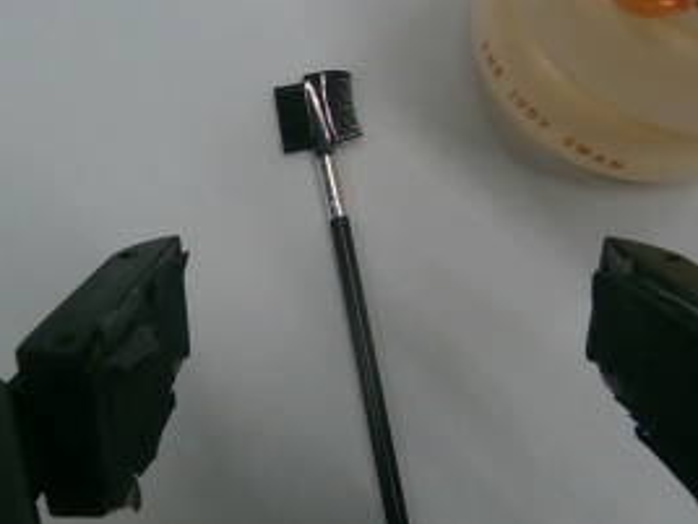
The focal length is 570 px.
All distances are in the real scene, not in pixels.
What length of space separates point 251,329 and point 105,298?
93mm

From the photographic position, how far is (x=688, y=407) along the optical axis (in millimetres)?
76

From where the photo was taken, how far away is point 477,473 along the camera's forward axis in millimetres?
160

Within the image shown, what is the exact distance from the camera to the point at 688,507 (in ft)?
0.52

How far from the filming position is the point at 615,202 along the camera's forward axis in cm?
17.7

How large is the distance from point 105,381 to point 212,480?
0.10 m

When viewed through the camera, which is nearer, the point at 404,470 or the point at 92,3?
the point at 404,470

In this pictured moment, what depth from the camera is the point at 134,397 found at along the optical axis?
77 millimetres

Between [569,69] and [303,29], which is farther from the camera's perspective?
[303,29]

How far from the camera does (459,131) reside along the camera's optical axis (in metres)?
0.18

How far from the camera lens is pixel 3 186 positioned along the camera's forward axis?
0.17 metres

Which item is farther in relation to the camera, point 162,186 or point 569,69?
point 162,186

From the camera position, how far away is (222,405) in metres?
0.16

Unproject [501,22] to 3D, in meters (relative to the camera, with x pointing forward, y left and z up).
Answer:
(0.153, -0.041, 0.065)

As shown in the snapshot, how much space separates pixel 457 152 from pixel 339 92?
42mm

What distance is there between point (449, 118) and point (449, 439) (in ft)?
0.32

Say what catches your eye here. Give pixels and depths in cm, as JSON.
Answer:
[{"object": "cream jar", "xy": [683, 53], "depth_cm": 11.5}, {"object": "brow brush", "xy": [350, 288], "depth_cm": 16.8}]

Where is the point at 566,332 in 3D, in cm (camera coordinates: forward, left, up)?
(16.9, -6.4, -2.1)
